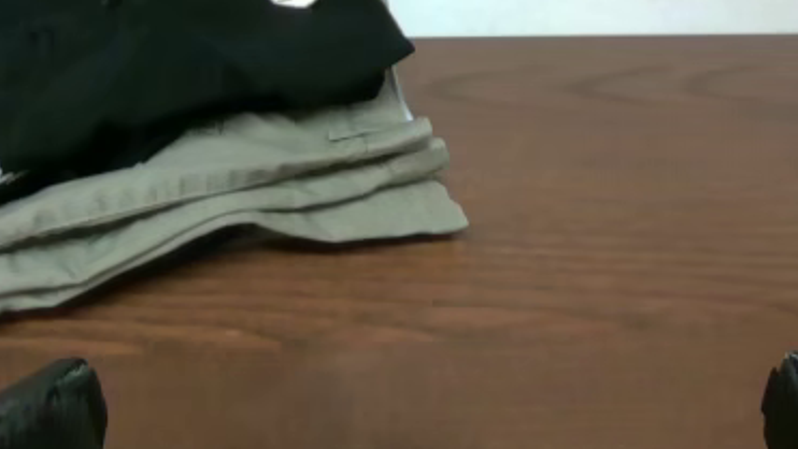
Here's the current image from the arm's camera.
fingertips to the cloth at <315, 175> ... 269 millimeters
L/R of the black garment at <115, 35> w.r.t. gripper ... Left
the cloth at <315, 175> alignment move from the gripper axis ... Left by 62 millimeters / down by 98 millimeters
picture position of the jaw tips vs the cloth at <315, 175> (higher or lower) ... Lower
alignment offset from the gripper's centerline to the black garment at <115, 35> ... Left by 155 millimeters / down by 28 millimeters
